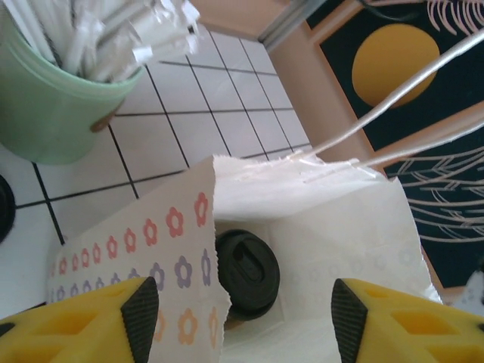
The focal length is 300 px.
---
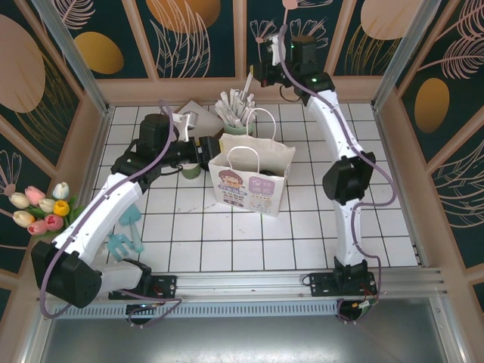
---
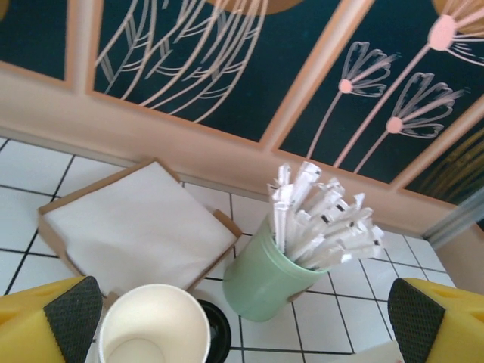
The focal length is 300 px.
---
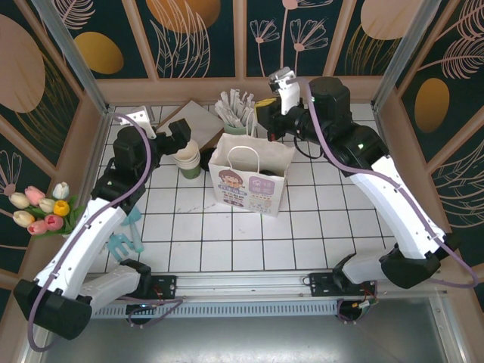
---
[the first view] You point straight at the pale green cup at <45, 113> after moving 17.4 cm to the left and 1.1 cm up.
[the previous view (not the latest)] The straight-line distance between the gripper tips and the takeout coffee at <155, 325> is 25.3 cm.
